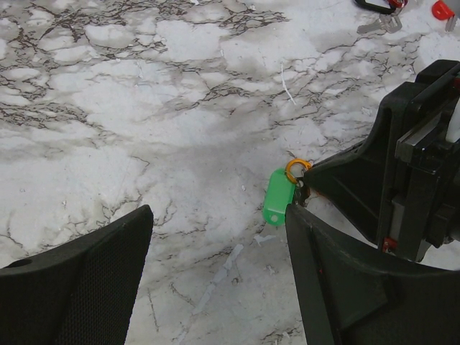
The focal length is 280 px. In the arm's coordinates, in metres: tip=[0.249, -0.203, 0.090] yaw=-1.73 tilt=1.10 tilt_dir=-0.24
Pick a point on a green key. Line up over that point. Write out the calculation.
Green key: pixel (280, 190)
Where the gripper would land: (207, 220)
Error right in the picture ≈ 0.060 m
Error up in the picture ≈ 0.025 m
Picture right, in the arm's axes = (cos(yaw), sin(yaw)) = (cos(-1.73), sin(-1.73)) = (-0.159, -0.987)
Picture up, in the arm's axes = (-sin(yaw), cos(yaw)) = (0.987, -0.159)
Move = error right × picture right + error up × picture up = 0.060 × (-0.159, -0.987) + 0.025 × (0.987, -0.159) = (0.015, -0.063) m
New position = tip + move = (0.249, -0.203) + (0.015, -0.063) = (0.264, -0.266) m
Length of the move = √(0.015² + (-0.063)²) = 0.065 m
Lined up to begin with (within 0.02 m)? 0.065 ≥ 0.02, so no
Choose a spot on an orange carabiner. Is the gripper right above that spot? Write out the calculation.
Orange carabiner: pixel (304, 163)
Where the gripper would land: (207, 220)
Error right in the picture ≈ 0.083 m
Error up in the picture ≈ 0.049 m
Picture right, in the arm's axes = (cos(yaw), sin(yaw)) = (cos(-1.73), sin(-1.73)) = (-0.159, -0.987)
Picture up, in the arm's axes = (-sin(yaw), cos(yaw)) = (0.987, -0.159)
Move = error right × picture right + error up × picture up = 0.083 × (-0.159, -0.987) + 0.049 × (0.987, -0.159) = (0.035, -0.090) m
New position = tip + move = (0.249, -0.203) + (0.035, -0.090) = (0.284, -0.293) m
Length of the move = √(0.035² + (-0.090)²) = 0.097 m
Lined up (within 0.02 m)? 0.097 ≥ 0.02, so no
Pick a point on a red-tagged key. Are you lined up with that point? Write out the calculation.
Red-tagged key: pixel (441, 11)
Where the gripper would land: (207, 220)
Error right in the picture ≈ 0.249 m
Error up in the picture ≈ 0.225 m
Picture right, in the arm's axes = (cos(yaw), sin(yaw)) = (cos(-1.73), sin(-1.73)) = (-0.159, -0.987)
Picture up, in the arm's axes = (-sin(yaw), cos(yaw)) = (0.987, -0.159)
Move = error right × picture right + error up × picture up = 0.249 × (-0.159, -0.987) + 0.225 × (0.987, -0.159) = (0.182, -0.282) m
New position = tip + move = (0.249, -0.203) + (0.182, -0.282) = (0.431, -0.485) m
Length of the move = √(0.182² + (-0.282)²) = 0.336 m
Lined up (within 0.02 m)? 0.336 ≥ 0.02, so no
